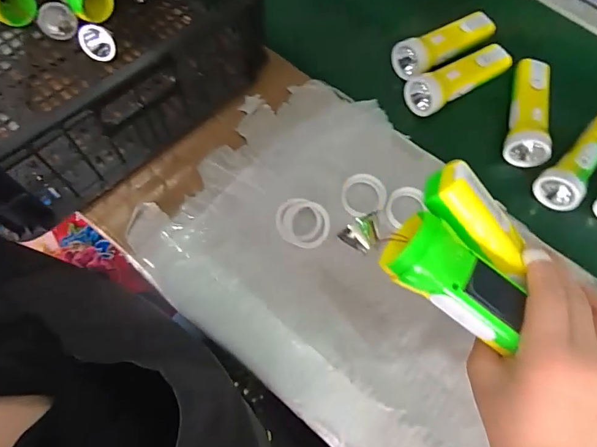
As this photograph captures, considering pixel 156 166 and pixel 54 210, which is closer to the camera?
pixel 54 210

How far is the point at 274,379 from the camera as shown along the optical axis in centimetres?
41.3

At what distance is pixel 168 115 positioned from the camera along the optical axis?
0.495 m

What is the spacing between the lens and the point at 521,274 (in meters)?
0.276

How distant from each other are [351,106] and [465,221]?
0.315 metres

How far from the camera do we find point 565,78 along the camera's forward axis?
0.732m

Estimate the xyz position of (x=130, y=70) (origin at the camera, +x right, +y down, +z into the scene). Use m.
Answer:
(-0.154, -0.140, 0.371)

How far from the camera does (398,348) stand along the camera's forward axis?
0.432m

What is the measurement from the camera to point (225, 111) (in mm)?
520

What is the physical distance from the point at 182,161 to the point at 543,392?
16.46 inches

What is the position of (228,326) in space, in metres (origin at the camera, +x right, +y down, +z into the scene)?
(-0.074, 0.109, 0.426)

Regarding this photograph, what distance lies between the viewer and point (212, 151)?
0.498 m

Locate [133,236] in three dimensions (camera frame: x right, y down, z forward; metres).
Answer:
(-0.182, 0.014, 0.446)

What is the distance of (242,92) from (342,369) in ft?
1.186

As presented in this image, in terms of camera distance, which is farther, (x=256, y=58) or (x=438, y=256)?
(x=256, y=58)

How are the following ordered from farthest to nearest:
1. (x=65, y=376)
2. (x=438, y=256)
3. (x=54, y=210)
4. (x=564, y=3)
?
(x=564, y=3) > (x=54, y=210) > (x=438, y=256) > (x=65, y=376)

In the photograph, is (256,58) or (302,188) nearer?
(302,188)

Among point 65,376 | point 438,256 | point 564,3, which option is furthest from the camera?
point 564,3

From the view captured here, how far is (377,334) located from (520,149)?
296mm

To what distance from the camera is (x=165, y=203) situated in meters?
0.465

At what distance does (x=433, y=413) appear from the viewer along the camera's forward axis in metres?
0.409

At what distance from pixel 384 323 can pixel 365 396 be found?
0.079 meters

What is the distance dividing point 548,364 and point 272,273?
283 millimetres
